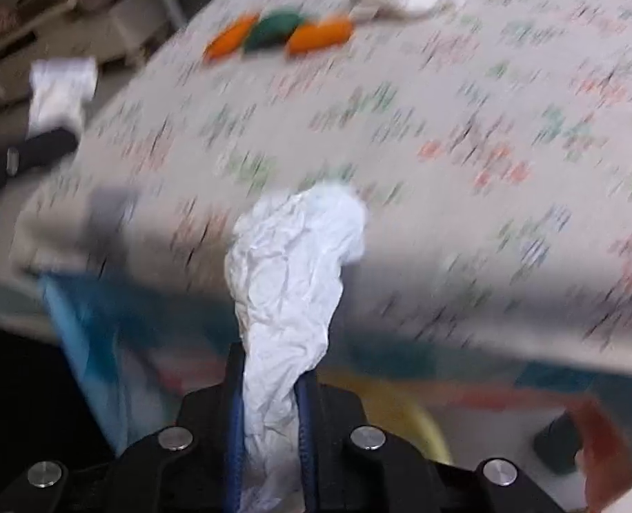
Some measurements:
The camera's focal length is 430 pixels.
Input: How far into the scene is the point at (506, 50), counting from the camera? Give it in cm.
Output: 23.8 centimeters
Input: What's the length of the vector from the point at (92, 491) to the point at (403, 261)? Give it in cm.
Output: 12.9 centimeters
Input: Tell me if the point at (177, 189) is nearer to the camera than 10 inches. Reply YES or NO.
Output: YES
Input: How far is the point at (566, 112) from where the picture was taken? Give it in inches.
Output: 7.4 inches
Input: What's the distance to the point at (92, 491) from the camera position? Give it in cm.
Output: 6.3 centimeters
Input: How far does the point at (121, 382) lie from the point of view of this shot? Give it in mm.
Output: 364 millimeters
